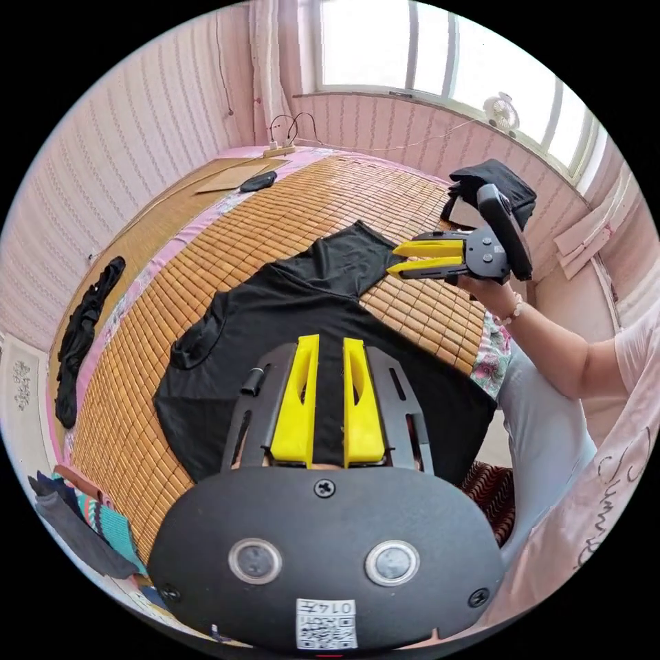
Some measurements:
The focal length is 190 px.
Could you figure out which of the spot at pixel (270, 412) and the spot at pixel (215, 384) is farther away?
spot at pixel (215, 384)
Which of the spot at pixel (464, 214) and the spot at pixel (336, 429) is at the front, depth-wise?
spot at pixel (336, 429)
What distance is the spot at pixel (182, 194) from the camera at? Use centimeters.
75.0
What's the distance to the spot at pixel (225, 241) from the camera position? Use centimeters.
51.8
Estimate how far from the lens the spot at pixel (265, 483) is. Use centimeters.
4.5
